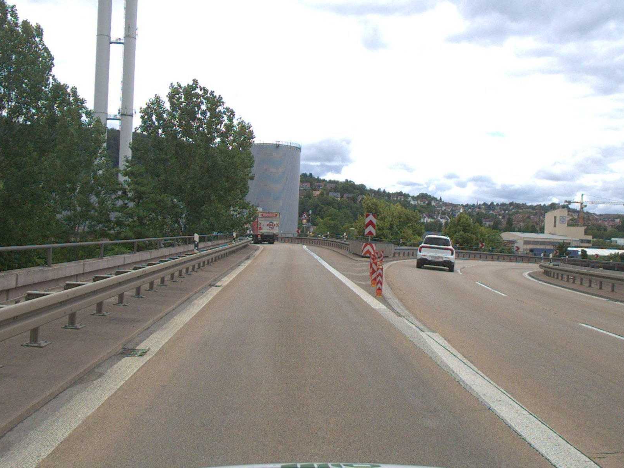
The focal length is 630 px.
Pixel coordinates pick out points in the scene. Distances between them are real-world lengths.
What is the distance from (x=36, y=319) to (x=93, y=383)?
36.2 inches

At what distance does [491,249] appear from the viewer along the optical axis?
212 feet

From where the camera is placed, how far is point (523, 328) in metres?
10.9

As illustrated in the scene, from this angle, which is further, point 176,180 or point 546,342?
point 176,180

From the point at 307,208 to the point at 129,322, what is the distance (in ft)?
212

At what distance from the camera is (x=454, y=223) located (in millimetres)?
73457

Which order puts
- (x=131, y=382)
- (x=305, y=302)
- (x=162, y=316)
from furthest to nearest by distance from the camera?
(x=305, y=302)
(x=162, y=316)
(x=131, y=382)

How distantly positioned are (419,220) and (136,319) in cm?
5610

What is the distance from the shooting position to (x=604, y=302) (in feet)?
60.6

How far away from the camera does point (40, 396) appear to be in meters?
5.37

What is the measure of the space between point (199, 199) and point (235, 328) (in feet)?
115

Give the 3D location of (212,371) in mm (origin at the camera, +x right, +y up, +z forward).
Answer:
(-1093, -1443, 6920)

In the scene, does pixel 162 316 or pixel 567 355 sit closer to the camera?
pixel 567 355

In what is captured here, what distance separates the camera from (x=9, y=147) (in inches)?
1802

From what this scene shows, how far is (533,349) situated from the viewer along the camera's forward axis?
8826mm

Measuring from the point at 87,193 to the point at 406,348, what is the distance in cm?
3608

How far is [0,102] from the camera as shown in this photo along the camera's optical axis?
44262mm

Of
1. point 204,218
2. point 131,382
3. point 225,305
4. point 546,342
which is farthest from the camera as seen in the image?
point 204,218

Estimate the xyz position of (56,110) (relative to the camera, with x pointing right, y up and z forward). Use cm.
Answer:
(-1816, 837, 4434)

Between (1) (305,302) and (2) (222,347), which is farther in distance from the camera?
(1) (305,302)

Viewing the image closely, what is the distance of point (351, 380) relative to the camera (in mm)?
6527

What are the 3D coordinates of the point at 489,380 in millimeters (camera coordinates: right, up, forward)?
(1857, -1463, 6646)

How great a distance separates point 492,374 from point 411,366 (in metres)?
0.89
